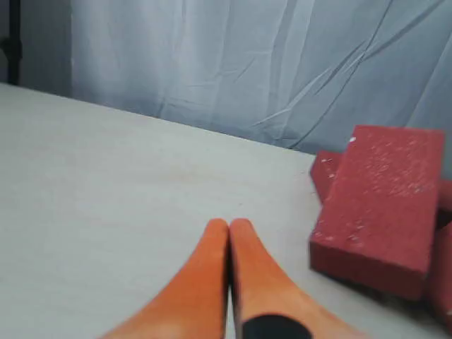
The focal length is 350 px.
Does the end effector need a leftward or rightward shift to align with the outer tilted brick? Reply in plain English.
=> Right, judging by the image.
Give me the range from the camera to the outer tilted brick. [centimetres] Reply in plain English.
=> The depth is 41.1 cm.
